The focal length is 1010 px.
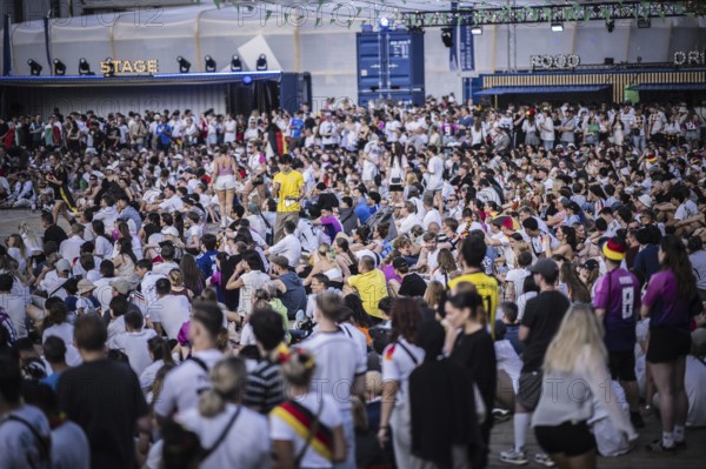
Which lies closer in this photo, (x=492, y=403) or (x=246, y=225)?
(x=492, y=403)

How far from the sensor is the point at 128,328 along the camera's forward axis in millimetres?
7992

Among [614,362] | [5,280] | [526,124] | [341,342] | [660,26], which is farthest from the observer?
[660,26]

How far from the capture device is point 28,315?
10086 mm

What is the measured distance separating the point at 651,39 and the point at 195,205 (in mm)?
22584

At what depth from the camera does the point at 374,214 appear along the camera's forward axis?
53.6 ft

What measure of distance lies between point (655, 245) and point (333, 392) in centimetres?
493

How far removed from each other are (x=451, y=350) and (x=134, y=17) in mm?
34052

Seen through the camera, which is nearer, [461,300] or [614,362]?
[461,300]

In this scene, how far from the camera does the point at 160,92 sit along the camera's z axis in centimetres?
3231

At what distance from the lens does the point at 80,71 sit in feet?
110

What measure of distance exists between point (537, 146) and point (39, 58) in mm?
21008

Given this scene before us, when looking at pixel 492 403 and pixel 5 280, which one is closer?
pixel 492 403

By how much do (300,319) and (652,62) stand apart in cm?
2660

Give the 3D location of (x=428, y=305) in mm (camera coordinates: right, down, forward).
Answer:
(642, 598, 8508)

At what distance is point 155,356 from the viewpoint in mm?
7609

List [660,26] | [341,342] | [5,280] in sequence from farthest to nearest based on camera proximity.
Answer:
[660,26], [5,280], [341,342]

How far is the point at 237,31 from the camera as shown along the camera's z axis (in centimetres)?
3675

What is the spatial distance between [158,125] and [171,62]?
371 inches

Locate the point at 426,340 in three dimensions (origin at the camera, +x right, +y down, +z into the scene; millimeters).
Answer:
(409, 589, 5594)

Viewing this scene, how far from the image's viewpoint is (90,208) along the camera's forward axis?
52.0 feet

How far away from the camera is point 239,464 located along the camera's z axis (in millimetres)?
4820

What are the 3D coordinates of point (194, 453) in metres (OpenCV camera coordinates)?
(-0.75, 1.04, 4.79)
